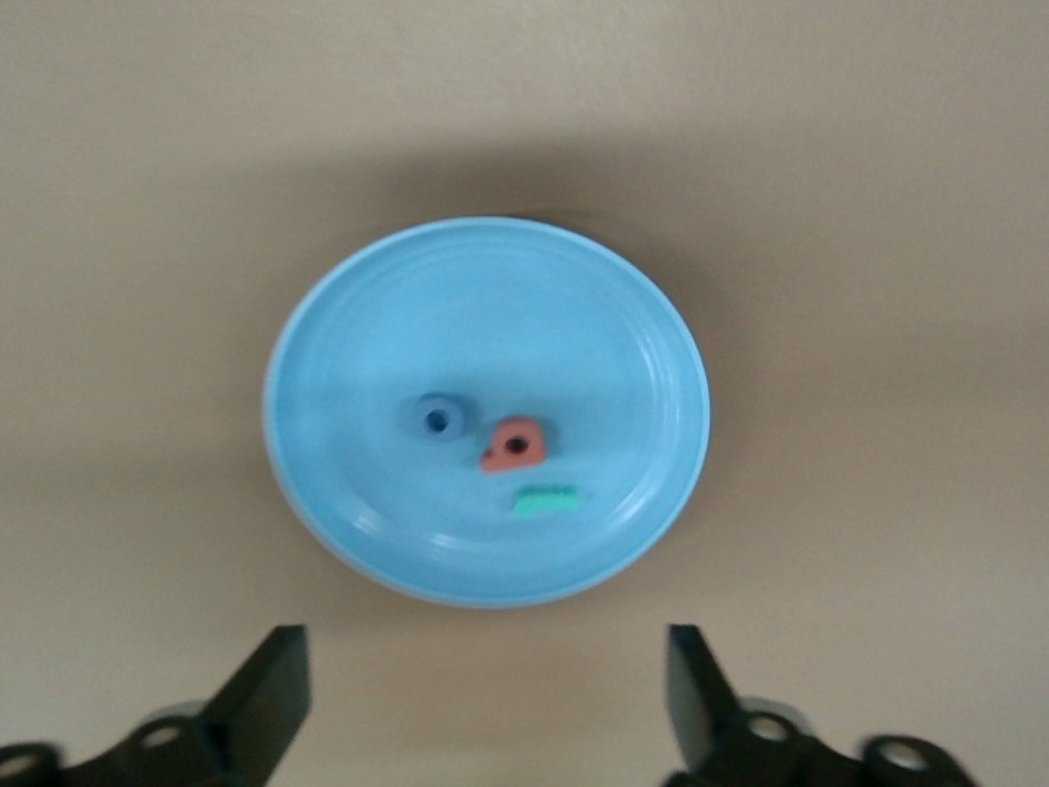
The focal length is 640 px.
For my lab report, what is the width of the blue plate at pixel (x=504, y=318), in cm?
19.6 centimetres, roughly.

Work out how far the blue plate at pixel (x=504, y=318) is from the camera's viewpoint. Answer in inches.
Around 11.1 inches.

